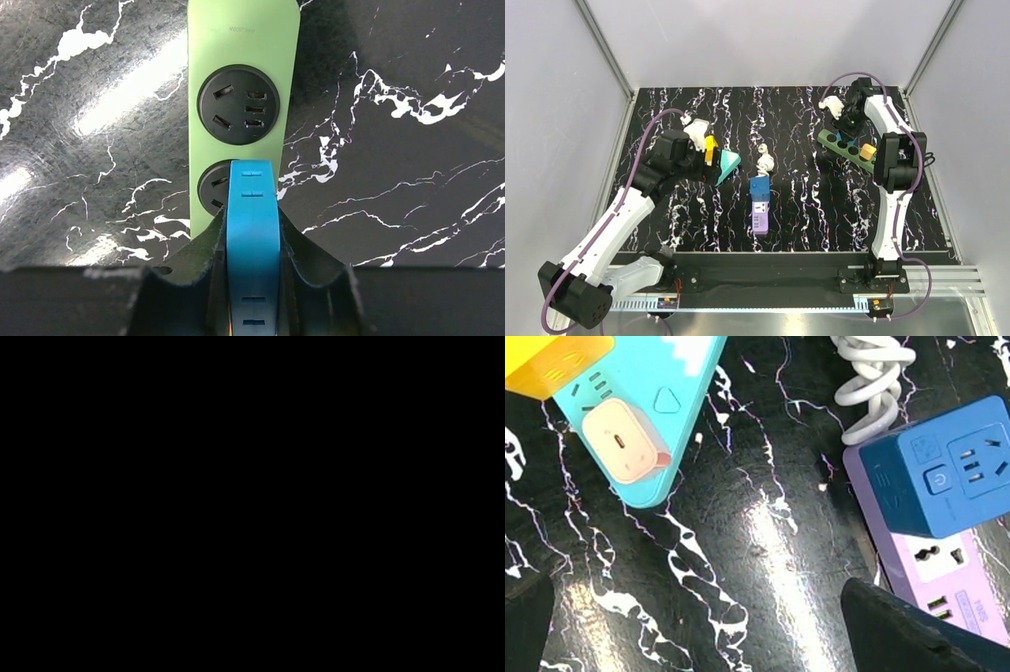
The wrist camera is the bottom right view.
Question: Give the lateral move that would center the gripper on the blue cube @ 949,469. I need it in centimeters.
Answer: Probably 12.4 centimeters to the right.

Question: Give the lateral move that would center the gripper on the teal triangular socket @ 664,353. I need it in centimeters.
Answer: Probably 2.3 centimeters to the left.

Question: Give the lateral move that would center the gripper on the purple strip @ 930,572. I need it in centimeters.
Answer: Probably 14.3 centimeters to the right.

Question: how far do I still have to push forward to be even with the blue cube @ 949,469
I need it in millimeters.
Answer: Roughly 104 millimeters.

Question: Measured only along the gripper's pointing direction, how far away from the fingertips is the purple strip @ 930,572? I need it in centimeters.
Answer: Estimated 10.1 centimeters.

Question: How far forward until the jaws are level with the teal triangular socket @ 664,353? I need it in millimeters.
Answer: Approximately 185 millimeters.

